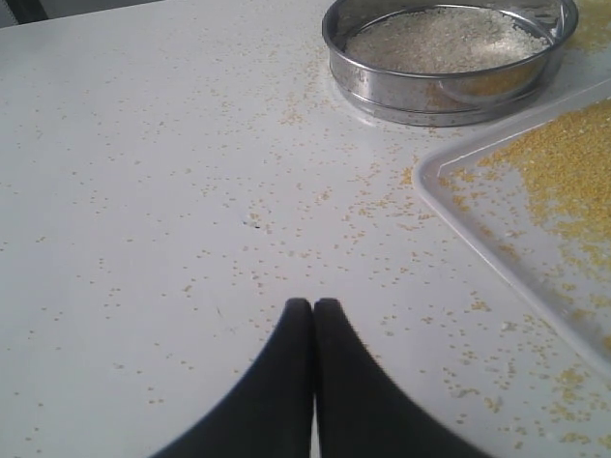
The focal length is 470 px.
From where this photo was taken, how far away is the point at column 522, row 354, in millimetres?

242 millimetres

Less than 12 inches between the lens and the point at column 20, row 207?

no

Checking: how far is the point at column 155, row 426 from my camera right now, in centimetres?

24.3 centimetres

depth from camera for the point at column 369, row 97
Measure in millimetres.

377 millimetres

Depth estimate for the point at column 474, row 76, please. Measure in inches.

13.0 inches

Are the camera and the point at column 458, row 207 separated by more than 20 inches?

no

